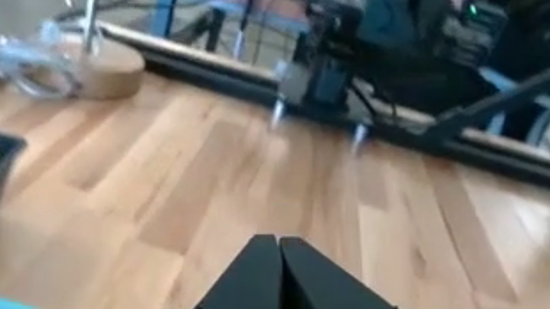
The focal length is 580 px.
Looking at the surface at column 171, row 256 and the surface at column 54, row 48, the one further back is the surface at column 54, row 48.
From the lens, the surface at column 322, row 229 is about 19.7 inches away.
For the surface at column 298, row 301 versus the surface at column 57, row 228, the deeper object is the surface at column 57, row 228.
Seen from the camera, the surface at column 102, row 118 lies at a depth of 23.0 inches.
